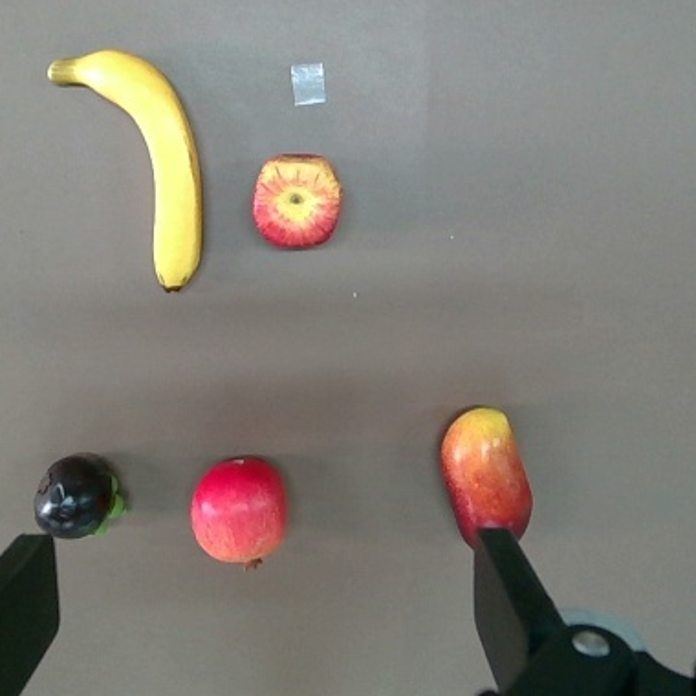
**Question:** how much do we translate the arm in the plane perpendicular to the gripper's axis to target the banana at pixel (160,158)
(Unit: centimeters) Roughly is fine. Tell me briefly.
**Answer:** Shift 10 cm left and 12 cm up.

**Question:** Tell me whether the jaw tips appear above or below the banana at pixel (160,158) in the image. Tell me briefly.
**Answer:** The jaw tips appear below the banana at pixel (160,158) in the image.

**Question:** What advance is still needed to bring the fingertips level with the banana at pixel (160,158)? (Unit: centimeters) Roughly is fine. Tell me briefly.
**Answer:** Looks like 36 cm.

